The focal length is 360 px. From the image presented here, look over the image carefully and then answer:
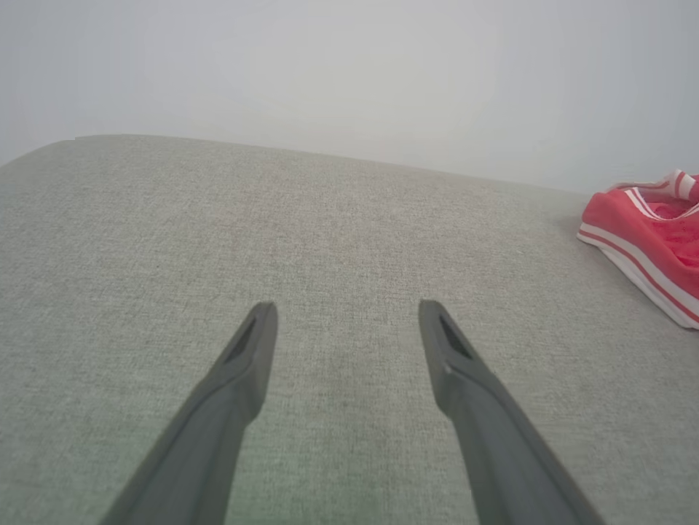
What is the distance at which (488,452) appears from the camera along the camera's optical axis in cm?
6.4

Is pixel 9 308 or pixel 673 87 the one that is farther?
pixel 673 87

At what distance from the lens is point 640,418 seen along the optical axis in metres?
0.18

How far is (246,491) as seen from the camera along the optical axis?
0.14m

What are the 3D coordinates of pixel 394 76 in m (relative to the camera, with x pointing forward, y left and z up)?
(0.502, -0.063, 0.265)

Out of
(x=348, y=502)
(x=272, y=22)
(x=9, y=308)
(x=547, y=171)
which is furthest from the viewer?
(x=547, y=171)

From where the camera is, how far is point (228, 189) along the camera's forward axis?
29.5 cm

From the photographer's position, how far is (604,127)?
56.4cm

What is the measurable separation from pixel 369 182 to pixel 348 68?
24.9 cm

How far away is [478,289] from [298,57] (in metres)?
0.42

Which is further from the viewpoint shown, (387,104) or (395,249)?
(387,104)

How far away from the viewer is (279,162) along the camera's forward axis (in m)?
0.35

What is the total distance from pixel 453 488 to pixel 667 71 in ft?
2.25

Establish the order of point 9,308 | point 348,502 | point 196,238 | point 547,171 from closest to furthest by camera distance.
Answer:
1. point 348,502
2. point 9,308
3. point 196,238
4. point 547,171

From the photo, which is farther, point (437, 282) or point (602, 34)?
point (602, 34)

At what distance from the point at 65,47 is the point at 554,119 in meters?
0.71

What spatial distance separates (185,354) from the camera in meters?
0.17

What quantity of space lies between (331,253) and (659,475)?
0.667ft

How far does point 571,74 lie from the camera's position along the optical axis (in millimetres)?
511

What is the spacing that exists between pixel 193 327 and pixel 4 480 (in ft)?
0.29

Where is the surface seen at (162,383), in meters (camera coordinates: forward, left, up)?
(0.163, 0.085, -0.055)

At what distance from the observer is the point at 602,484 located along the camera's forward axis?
0.15m

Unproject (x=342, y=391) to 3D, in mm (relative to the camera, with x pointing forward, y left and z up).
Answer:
(169, 3, -60)
